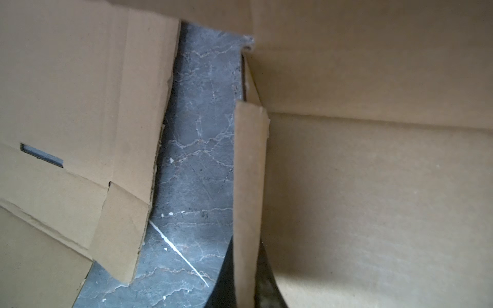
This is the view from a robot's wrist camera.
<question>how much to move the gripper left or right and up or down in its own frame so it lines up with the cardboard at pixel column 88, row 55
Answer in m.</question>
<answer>Shift 0.115 m left and 0.087 m up.</answer>
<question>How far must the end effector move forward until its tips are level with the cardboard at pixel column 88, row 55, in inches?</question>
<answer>Approx. 3.2 in.</answer>
